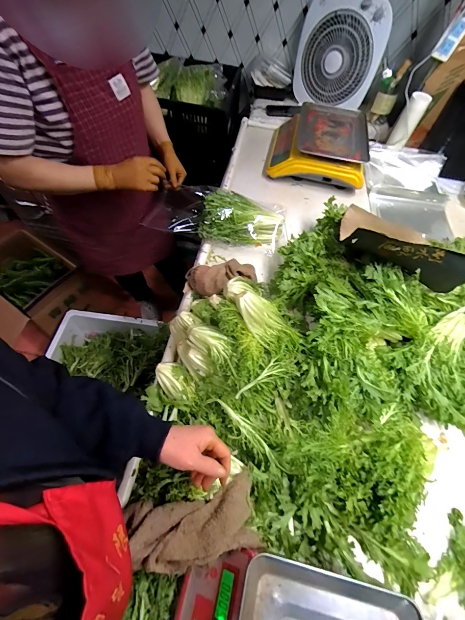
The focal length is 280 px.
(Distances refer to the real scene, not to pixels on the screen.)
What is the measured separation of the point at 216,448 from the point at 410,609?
31.6cm

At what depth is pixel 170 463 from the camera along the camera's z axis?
0.39 meters

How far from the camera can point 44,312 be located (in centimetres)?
123.9

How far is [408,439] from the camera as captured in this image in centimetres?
51.7

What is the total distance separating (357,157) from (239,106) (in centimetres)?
73.4

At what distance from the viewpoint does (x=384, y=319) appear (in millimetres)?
605

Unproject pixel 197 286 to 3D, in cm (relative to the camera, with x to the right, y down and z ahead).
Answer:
(-8.4, -5.6, 67.7)

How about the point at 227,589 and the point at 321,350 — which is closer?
the point at 227,589

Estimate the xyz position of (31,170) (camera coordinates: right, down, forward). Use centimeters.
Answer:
(-46.3, -32.1, 64.3)

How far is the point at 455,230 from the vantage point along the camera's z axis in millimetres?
916

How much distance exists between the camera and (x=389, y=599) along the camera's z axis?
1.219 feet

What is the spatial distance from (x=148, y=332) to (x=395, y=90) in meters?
1.39

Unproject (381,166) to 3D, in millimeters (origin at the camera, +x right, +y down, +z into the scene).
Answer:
(582, -559, 1090)

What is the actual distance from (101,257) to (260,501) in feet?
2.94

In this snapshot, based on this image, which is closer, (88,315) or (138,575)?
(138,575)

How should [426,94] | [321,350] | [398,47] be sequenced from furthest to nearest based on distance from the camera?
[398,47], [426,94], [321,350]

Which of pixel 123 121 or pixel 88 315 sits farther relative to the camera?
pixel 88 315

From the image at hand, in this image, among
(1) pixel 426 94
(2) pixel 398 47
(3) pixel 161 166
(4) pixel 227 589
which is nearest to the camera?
(4) pixel 227 589

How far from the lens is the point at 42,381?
381 mm

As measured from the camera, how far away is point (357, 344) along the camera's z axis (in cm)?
59.6

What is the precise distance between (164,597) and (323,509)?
0.28 metres

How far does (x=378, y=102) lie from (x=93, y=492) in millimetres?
1489

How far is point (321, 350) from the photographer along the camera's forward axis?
58.2 centimetres
